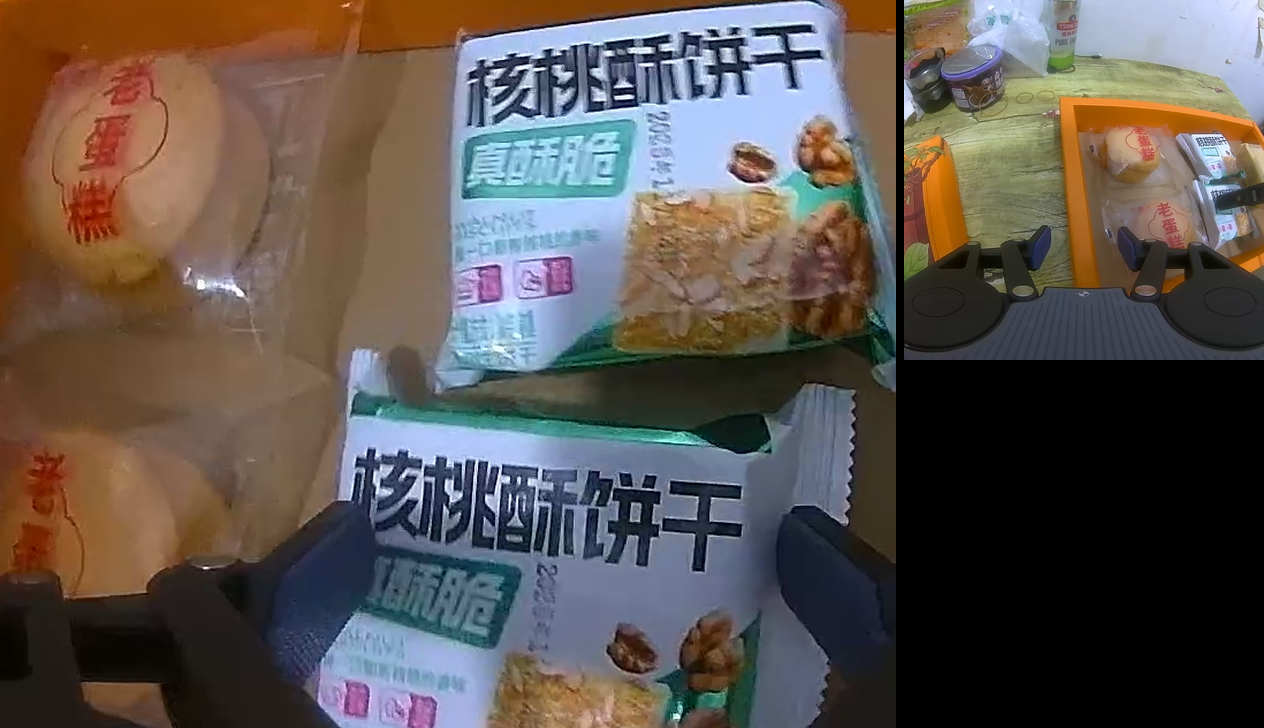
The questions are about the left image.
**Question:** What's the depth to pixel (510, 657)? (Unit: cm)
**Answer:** ~14.9 centimeters

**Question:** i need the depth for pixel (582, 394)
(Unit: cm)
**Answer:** ~18.7 centimeters

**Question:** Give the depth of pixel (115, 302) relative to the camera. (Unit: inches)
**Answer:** ~8.9 inches

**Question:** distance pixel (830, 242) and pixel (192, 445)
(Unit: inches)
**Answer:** ~5.8 inches

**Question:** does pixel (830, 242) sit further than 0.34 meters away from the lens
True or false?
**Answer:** false

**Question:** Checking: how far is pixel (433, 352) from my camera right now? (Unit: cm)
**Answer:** ~20.6 centimeters

